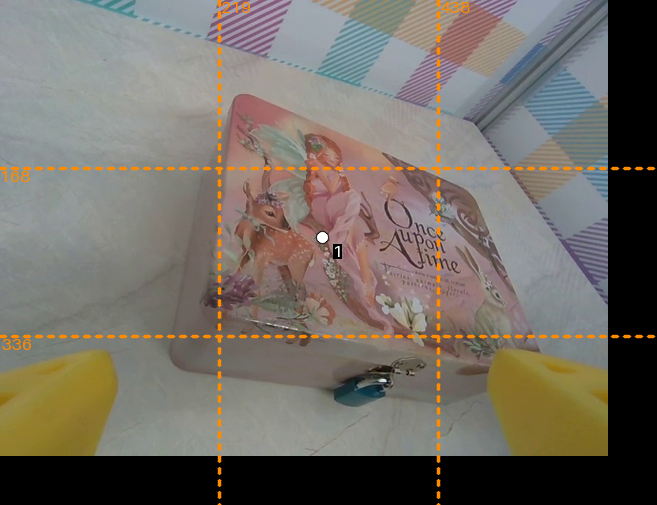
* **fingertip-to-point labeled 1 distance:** 134 millimetres.
